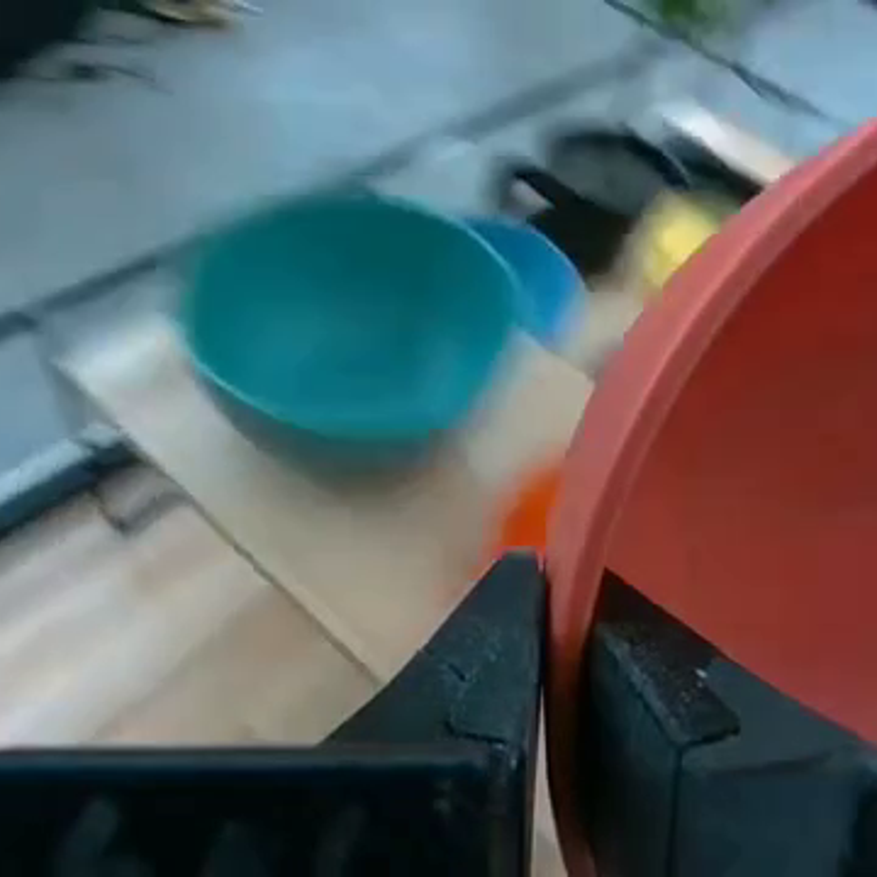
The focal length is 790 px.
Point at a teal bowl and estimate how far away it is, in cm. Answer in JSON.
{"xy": [352, 293], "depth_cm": 39.7}
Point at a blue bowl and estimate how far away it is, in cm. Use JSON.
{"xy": [551, 283], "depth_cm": 62.6}
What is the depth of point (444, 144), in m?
2.39
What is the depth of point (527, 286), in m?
0.64
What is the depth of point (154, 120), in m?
2.22
